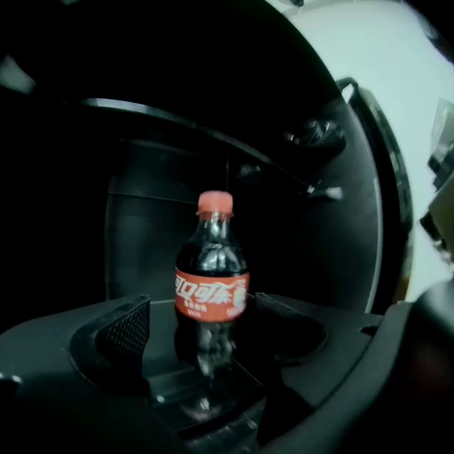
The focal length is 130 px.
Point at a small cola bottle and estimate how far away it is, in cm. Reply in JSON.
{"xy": [212, 285], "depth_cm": 7.8}
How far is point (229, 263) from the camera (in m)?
0.085
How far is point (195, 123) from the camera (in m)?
0.084
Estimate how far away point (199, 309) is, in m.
0.079
